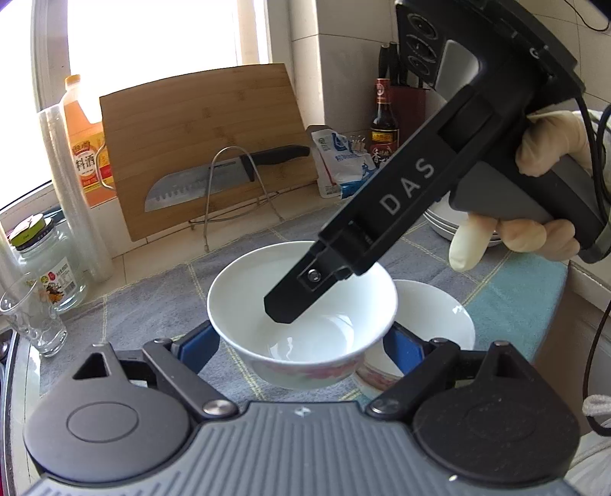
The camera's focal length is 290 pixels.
Prompt: Estimate how far from the lens pixel x=269, y=68 is. A rough figure will do. Answer in a sentence.
Response: Measured from the camera, pixel x=269, y=68 is 46 cm away.

Prompt: Estimate how far from the lens pixel x=230, y=136 is. A rough figure will do. Answer in a sentence.
Response: Measured from the camera, pixel x=230, y=136 is 44 cm away.

Prompt: Estimate how far from the lens pixel x=518, y=335 is. A rough figure will do. Answer in a sentence.
Response: Measured from the camera, pixel x=518, y=335 is 24 cm away.

